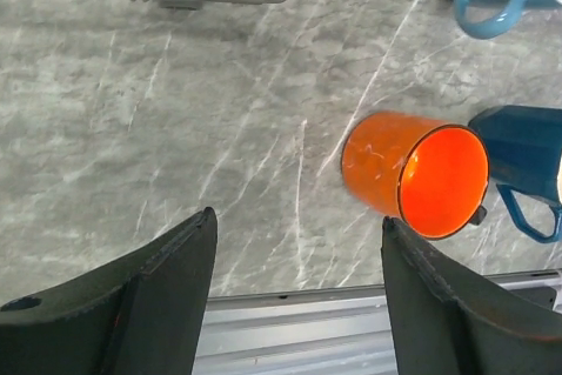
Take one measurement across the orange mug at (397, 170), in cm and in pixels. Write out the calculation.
Real span ≈ 11.5 cm
Endpoints: (342, 157), (485, 191)
Apparent span = sqrt((485 - 342)^2 + (191 - 157)^2) = 147 px
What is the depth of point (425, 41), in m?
0.399
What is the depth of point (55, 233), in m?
0.296
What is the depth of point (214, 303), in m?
0.365
